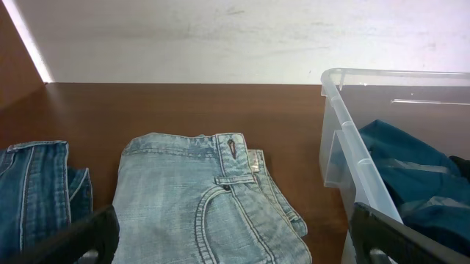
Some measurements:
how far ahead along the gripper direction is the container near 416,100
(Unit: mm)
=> 235 millimetres along the approach axis.
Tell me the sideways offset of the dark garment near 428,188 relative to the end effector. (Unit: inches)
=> Approximately 7.3 inches right.
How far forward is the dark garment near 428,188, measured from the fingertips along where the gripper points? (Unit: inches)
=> Around 4.3 inches forward.
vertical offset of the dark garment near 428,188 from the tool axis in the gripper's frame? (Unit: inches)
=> The gripper should go 2.9 inches down.
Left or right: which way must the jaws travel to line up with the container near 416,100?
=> Easy: right.
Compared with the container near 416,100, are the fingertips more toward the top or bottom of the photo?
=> The fingertips are nearer the bottom of the photo than the container near 416,100.
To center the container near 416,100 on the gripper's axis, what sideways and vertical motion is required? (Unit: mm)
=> Go 244 millimetres right and 28 millimetres down.
